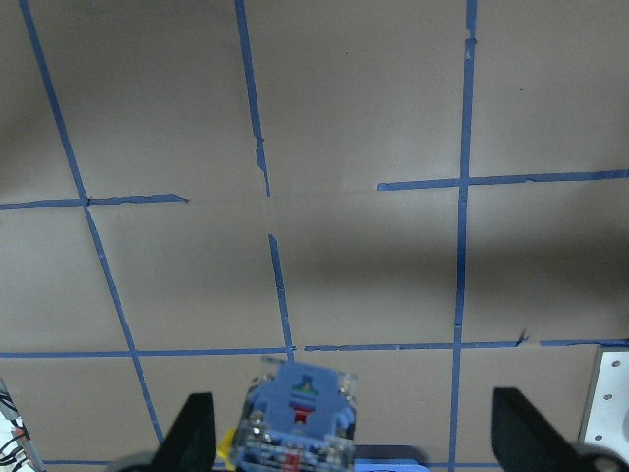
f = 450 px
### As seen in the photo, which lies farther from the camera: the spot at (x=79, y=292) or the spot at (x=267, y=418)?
The spot at (x=79, y=292).

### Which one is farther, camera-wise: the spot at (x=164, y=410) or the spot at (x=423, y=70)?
The spot at (x=164, y=410).

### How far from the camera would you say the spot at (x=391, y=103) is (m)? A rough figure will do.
About 0.51 meters.

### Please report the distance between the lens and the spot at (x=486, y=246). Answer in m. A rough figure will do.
About 0.57 meters.

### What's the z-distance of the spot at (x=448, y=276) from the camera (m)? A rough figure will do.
About 0.59 meters.

